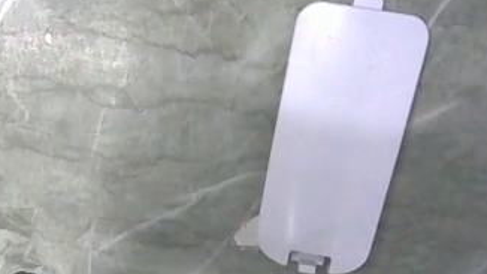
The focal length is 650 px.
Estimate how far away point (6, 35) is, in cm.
15.4
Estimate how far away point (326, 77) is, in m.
0.140
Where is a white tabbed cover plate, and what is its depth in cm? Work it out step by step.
Position in the image: (359, 47)
Edges: (277, 121), (399, 148)
Size in pixels = sqrt((399 - 277)**2 + (148 - 121)**2) = 125 px
Real size ~ 2.8 cm
Distance = focal length * real size / size in pixels = 650 * 2.8 / 125 = 14.6 cm
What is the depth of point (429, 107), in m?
0.142
